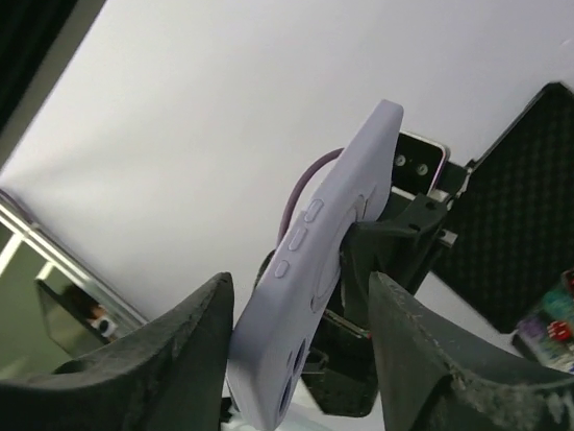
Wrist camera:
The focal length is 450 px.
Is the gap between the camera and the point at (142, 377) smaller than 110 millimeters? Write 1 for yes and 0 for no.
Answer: 1
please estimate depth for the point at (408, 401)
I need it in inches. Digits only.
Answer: 3.6
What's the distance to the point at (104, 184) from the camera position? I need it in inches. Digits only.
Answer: 33.8
